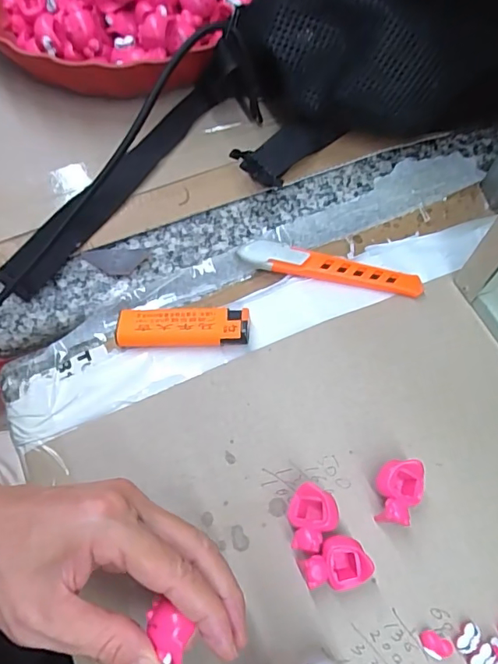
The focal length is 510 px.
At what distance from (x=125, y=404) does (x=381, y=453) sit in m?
0.15

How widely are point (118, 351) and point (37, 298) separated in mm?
67

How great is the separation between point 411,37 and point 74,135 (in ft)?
0.78

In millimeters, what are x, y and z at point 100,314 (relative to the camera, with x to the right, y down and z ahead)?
(-96, -11, 331)

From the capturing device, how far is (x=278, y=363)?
308 mm

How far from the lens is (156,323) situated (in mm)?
311

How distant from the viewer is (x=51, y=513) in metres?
0.20

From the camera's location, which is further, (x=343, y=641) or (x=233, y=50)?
(x=233, y=50)

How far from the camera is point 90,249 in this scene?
345 mm

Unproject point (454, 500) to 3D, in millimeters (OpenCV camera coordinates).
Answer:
(113, 93, 272)

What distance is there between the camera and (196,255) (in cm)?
34.8

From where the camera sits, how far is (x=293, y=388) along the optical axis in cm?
30.2

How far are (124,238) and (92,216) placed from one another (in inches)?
1.00

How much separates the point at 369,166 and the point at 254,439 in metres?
0.23

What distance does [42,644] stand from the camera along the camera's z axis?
19.0cm

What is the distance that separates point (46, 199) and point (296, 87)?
0.18 meters

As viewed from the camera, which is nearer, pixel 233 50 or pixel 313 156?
pixel 233 50

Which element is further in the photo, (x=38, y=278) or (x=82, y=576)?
(x=38, y=278)

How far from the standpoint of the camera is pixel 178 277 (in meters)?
0.34

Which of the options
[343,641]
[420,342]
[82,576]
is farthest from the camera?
[420,342]

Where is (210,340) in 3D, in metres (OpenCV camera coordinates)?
(-0.023, 0.005, 0.307)

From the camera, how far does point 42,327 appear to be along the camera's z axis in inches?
12.78

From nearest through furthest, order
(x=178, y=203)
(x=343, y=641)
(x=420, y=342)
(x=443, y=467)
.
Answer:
(x=343, y=641)
(x=443, y=467)
(x=420, y=342)
(x=178, y=203)
